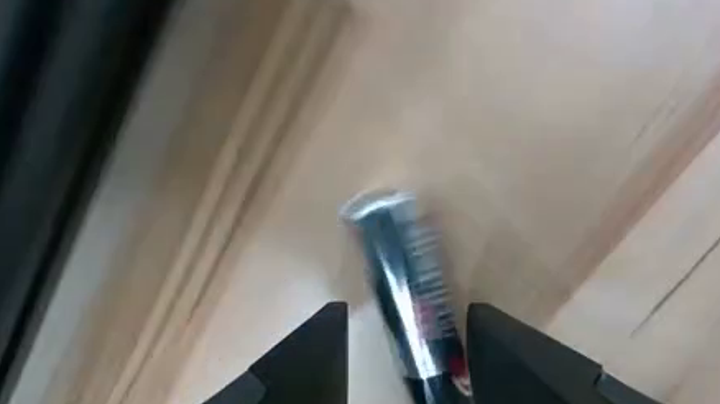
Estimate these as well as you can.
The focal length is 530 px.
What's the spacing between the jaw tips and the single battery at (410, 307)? 1.0 centimeters
